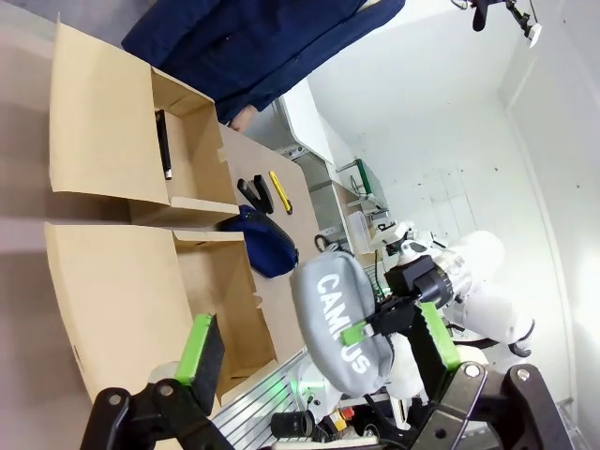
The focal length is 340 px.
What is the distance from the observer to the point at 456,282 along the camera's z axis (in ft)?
1.59

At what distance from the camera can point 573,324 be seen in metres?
2.52

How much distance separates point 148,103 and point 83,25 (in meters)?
1.22

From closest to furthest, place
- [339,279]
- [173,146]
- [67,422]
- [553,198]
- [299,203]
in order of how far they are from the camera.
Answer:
[67,422] < [339,279] < [173,146] < [299,203] < [553,198]

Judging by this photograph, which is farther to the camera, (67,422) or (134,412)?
(67,422)

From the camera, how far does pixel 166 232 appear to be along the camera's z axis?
0.41 m

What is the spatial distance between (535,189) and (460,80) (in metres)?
1.35

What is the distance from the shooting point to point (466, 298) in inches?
20.95

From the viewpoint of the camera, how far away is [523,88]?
2673 mm

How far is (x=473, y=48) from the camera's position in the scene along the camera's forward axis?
245.3 centimetres

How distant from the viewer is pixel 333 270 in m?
0.44

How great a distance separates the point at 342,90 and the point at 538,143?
2.03 metres

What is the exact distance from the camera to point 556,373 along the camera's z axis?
2520mm

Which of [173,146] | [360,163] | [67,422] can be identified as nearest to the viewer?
[67,422]

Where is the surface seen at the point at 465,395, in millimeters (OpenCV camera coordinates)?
(45, 45, 78)

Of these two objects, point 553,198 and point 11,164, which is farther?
point 553,198

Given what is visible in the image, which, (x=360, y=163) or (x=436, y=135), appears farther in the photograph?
(x=436, y=135)

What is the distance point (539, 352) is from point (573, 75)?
8.466 feet

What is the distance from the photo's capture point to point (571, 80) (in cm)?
192.6

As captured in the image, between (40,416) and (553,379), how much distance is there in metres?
3.88

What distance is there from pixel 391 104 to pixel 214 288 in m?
3.04

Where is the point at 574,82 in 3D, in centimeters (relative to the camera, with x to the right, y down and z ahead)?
(220.9, -118.5, 190.2)

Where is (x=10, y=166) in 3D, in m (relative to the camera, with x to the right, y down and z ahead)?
(-0.343, -0.075, 0.293)
